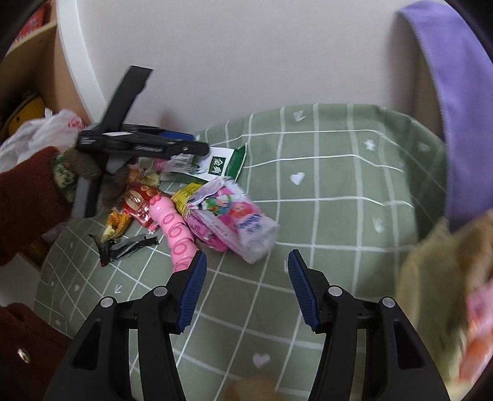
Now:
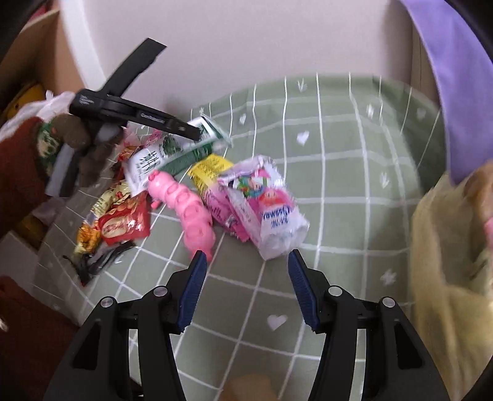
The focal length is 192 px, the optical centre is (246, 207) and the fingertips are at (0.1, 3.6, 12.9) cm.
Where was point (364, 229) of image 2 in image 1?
[352, 278]
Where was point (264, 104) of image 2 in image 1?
[259, 138]
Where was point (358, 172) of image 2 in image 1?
[352, 216]
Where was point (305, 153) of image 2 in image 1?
[299, 193]
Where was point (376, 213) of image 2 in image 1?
[367, 260]
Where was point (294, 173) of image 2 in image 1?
[286, 213]
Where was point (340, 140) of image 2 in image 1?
[336, 180]
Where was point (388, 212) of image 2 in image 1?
[379, 258]
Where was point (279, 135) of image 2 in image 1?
[273, 172]
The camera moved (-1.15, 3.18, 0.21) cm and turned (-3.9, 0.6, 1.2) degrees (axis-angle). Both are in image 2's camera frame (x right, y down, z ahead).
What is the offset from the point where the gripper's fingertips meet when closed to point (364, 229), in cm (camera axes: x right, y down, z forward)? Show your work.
Same point in image 1: (352, 278)
Lens distortion: too large to triangulate
Depth ≈ 15.6 cm
Right of the camera ≈ 11.2 cm
Down from the camera ≈ 2.1 cm
Offset = (right, down, depth) − fingertips = (11.2, 2.1, 15.6) − (0.1, 3.6, 12.9) = (11.1, -1.5, 2.7) cm
Would the fingertips close on that exact spot? no
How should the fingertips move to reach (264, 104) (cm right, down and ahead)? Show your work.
Same point in image 1: (259, 138)
Lens distortion: too large to triangulate
Depth ≈ 24.5 cm
Right of the camera ≈ 2.6 cm
Down from the camera ≈ -14.7 cm
Offset = (right, down, depth) − fingertips = (2.6, -14.7, 24.5) − (0.1, 3.6, 12.9) = (2.5, -18.3, 11.6) cm
Would the fingertips close on that exact spot? no
